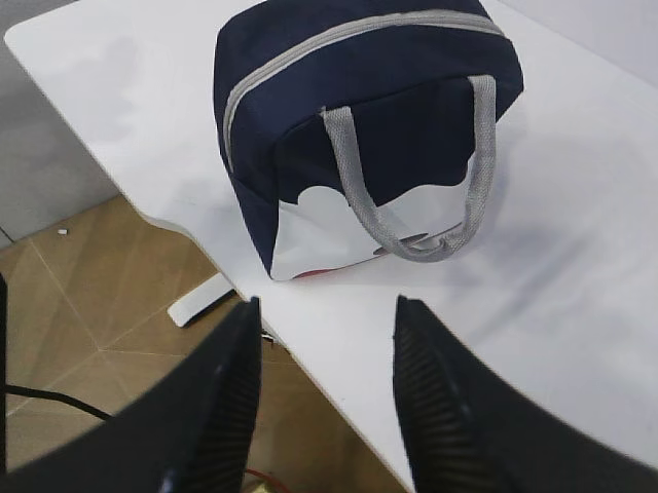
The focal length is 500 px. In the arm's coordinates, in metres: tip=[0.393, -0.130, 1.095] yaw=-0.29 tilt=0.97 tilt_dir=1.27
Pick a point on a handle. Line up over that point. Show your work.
Handle: at (339, 120)
Going straight down, the gripper lands at: (314, 470)
Gap right in the image ~ 0.014 m
Gap up in the image ~ 0.180 m
Image right, in the arm's axes = (cos(yaw), sin(yaw)) = (cos(-0.29), sin(-0.29)) = (0.958, -0.286)
Image up, in the arm's axes = (-sin(yaw), cos(yaw)) = (0.286, 0.958)
Move = gap right * image right + gap up * image up = 0.014 * (0.958, -0.286) + 0.180 * (0.286, 0.958) = (0.065, 0.168) m
Target = tip + move = (0.393, -0.130) + (0.065, 0.168) = (0.458, 0.038) m
Length of the move = sqrt(0.065**2 + 0.168**2) = 0.180 m
Lined up already (within 0.02 m)? 0.180 >= 0.02, so no
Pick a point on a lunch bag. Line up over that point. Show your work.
Lunch bag: at (357, 107)
Going straight down, the gripper lands at: (314, 470)
Gap right in the image ~ 0.025 m
Gap up in the image ~ 0.189 m
Image right, in the arm's axes = (cos(yaw), sin(yaw)) = (cos(-0.29), sin(-0.29)) = (0.958, -0.286)
Image up, in the arm's axes = (-sin(yaw), cos(yaw)) = (0.286, 0.958)
Move = gap right * image right + gap up * image up = 0.025 * (0.958, -0.286) + 0.189 * (0.286, 0.958) = (0.078, 0.174) m
Target = tip + move = (0.393, -0.130) + (0.078, 0.174) = (0.471, 0.044) m
Length of the move = sqrt(0.078**2 + 0.174**2) = 0.191 m
Lined up already (within 0.02 m)? 0.191 >= 0.02, so no
